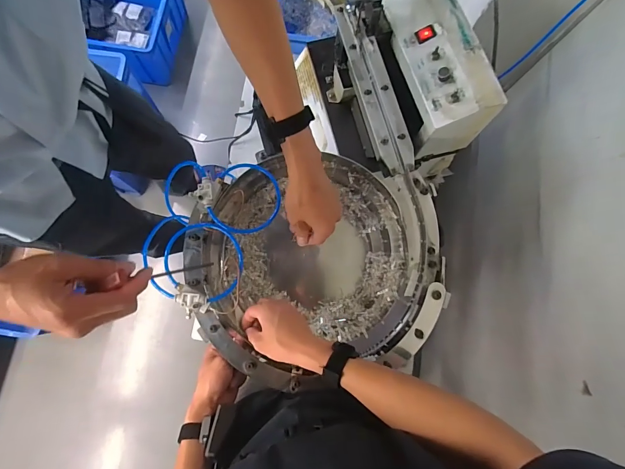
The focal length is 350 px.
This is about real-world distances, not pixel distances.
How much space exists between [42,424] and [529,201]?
5.521 ft

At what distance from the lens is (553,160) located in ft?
2.587

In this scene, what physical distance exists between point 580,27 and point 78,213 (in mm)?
1051

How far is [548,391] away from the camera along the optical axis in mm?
726

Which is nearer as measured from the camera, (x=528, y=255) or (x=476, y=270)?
(x=528, y=255)

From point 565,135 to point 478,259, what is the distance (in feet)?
1.252

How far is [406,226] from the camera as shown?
0.603 metres

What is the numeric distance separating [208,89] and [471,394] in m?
1.420

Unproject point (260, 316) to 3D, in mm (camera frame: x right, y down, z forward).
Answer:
(-77, 119, 508)

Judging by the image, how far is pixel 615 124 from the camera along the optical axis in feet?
2.151

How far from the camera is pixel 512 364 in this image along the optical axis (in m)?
0.831

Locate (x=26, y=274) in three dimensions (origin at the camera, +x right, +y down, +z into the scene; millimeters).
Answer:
(-258, 36, 301)

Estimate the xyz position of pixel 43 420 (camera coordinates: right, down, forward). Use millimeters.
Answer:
(-959, 663, 1200)

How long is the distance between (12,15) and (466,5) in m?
0.953

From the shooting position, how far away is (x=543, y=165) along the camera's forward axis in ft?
2.679

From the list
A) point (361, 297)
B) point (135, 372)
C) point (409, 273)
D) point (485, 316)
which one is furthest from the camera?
point (135, 372)

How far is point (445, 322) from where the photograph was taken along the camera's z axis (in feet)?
3.910

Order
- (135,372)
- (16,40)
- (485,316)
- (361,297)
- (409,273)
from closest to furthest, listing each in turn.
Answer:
1. (16,40)
2. (409,273)
3. (361,297)
4. (485,316)
5. (135,372)

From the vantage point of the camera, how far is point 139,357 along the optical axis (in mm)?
1300

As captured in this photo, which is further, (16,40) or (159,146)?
(159,146)

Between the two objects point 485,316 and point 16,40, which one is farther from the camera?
point 485,316

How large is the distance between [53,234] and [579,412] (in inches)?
37.92

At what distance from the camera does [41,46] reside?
0.328 m
